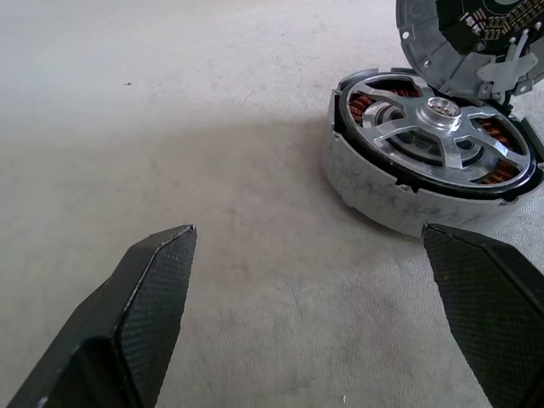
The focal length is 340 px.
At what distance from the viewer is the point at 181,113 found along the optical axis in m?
0.162

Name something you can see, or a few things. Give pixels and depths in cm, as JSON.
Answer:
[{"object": "lid", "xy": [442, 43], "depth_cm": 12.3}, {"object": "spoked rotor", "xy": [438, 128], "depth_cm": 12.0}, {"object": "motor housing", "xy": [374, 183], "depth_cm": 11.5}]

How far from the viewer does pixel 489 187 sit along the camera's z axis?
106mm

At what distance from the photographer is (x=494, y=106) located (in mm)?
129

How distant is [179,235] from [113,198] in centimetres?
4.9

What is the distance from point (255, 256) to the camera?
0.367 ft

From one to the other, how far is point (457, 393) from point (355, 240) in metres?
0.053

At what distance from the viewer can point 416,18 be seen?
4.84 inches

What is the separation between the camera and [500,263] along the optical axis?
2.70 inches

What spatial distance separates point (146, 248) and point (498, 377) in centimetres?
8.0

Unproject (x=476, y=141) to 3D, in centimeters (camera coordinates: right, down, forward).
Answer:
(7.3, -2.3, 12.0)

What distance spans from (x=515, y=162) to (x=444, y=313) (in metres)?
0.062

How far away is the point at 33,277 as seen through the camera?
0.332 feet

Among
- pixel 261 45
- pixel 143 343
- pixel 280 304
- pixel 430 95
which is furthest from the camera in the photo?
pixel 261 45

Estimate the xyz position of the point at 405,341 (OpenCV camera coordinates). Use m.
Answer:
(0.036, 0.037, 0.091)

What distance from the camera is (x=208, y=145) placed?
147 millimetres

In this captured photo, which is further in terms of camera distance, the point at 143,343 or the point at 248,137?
the point at 248,137

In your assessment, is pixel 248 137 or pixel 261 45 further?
pixel 261 45
